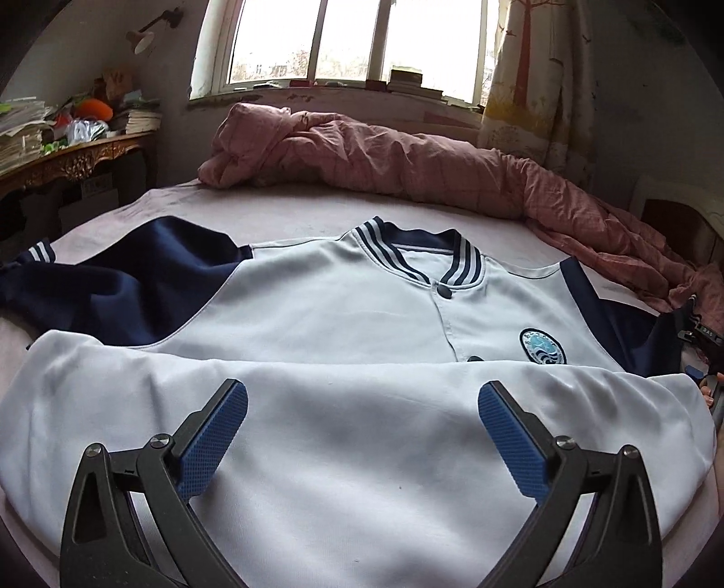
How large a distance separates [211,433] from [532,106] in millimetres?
1132

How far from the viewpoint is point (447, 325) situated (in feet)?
0.77

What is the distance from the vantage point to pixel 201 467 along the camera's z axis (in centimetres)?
6.5

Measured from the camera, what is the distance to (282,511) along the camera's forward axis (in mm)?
78

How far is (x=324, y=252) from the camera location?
0.31 meters

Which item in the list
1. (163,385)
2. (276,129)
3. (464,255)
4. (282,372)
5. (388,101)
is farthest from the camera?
(388,101)

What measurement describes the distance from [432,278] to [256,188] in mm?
548

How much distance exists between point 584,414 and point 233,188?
0.77 m

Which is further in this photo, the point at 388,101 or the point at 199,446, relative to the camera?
the point at 388,101

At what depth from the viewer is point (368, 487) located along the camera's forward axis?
0.313 feet

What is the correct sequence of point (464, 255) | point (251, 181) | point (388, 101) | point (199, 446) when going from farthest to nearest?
1. point (388, 101)
2. point (251, 181)
3. point (464, 255)
4. point (199, 446)

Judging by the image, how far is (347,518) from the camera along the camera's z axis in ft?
0.26

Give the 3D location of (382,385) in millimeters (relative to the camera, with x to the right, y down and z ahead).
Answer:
(11, 42, 137)

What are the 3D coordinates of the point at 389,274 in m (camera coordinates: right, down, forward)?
(0.032, -0.031, 0.302)

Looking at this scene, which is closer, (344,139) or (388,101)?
(344,139)

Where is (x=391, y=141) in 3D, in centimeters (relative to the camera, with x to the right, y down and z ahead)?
(8.1, -42.3, 64.3)

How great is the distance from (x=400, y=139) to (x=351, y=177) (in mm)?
177

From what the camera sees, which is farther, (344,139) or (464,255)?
(344,139)

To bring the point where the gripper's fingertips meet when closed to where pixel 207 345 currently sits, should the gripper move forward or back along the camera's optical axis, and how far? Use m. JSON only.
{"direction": "forward", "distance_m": 0.043}

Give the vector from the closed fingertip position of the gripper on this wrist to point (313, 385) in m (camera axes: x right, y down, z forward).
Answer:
(-0.023, 0.007, 0.003)

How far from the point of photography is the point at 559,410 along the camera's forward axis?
13.0cm

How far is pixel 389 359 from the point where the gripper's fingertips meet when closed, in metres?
0.07

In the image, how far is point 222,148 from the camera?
24.20 inches

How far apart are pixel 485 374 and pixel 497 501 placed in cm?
8.2

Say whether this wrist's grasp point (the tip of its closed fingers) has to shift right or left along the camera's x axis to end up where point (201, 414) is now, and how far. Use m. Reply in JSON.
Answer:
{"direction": "left", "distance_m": 0.055}

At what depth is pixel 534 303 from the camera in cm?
28.7

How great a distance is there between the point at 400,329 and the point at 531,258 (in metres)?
0.40
